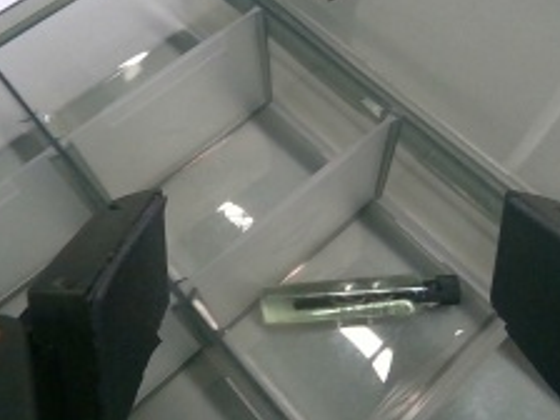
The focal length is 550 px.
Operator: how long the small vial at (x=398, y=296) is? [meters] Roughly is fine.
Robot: I'd guess 0.05 meters.
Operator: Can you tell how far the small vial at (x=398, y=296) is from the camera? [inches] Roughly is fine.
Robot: Around 6 inches.
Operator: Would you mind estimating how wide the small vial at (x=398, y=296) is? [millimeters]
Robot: 11 millimeters wide.
